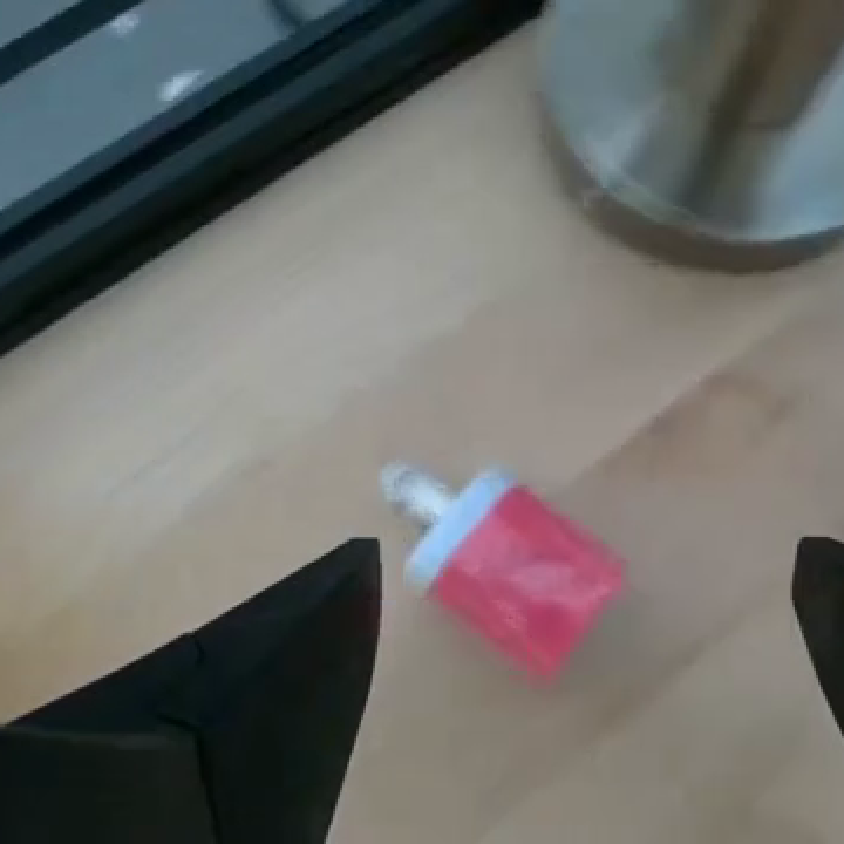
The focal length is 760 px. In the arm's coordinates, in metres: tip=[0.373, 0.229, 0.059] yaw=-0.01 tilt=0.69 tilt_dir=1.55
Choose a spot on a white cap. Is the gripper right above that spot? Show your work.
White cap: at (460, 526)
Spot straight below the gripper: (571, 587)
Gap right in the image ~ -0.020 m
Gap up in the image ~ 0.011 m
Image right, in the arm's axes = (cos(yaw), sin(yaw)) = (cos(-0.01), sin(-0.01)) = (1.000, -0.010)
Image up, in the arm's axes = (-sin(yaw), cos(yaw)) = (0.010, 1.000)
Move = gap right * image right + gap up * image up = -0.020 * (1.000, -0.010) + 0.011 * (0.010, 1.000) = (-0.020, 0.011) m
New position = tip + move = (0.373, 0.229) + (-0.020, 0.011) = (0.353, 0.240) m
Distance to move = sqrt((-0.020)**2 + 0.011**2) = 0.023 m
Lined up (within 0.02 m)? 0.023 >= 0.02, so no
